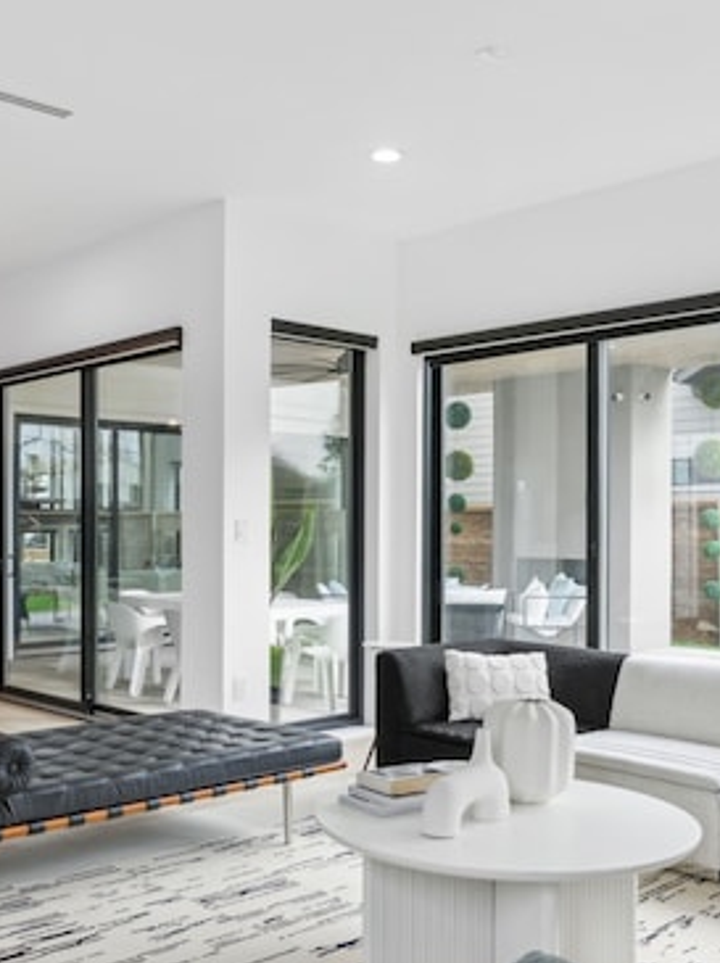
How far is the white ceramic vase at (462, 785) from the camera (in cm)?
288.2
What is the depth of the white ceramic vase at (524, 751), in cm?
312.5
